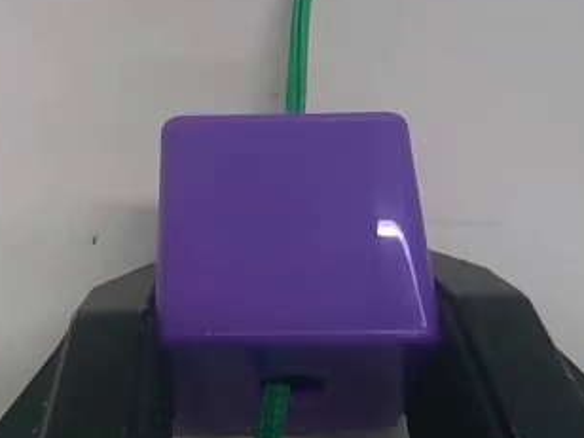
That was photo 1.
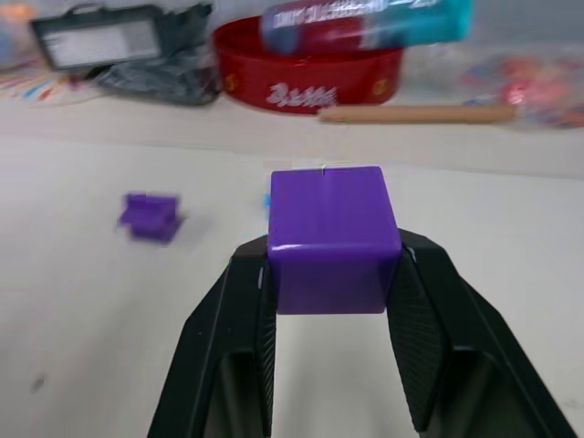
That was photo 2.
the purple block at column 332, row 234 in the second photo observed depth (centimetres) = 7.8
